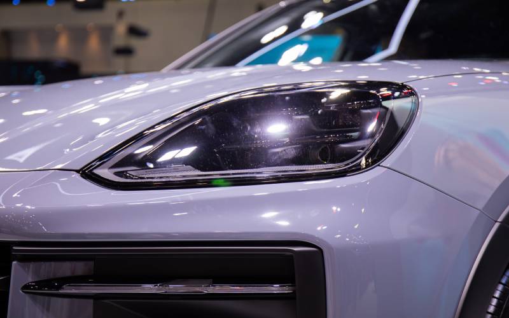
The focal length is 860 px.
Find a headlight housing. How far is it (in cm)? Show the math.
Location: (264, 137)
Endpoints: (83, 170), (414, 109)
Apparent size = √((414 - 83)² + (170 - 109)²) = 337 px
Real size ≈ 57.1 cm
Distance = focal length · real size / apparent size = 860 · 57.1 / 337 = 145.7 cm
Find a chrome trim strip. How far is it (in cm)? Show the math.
Location: (155, 288)
Endpoints: (21, 288), (294, 288)
Apparent size = 294 - 21 = 273 px
Real size ≈ 44.9 cm
Distance = focal length · real size / apparent size = 860 · 44.9 / 273 = 141.4 cm
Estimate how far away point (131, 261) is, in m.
1.43
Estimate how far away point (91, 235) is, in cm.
138.2
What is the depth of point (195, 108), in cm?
151.1
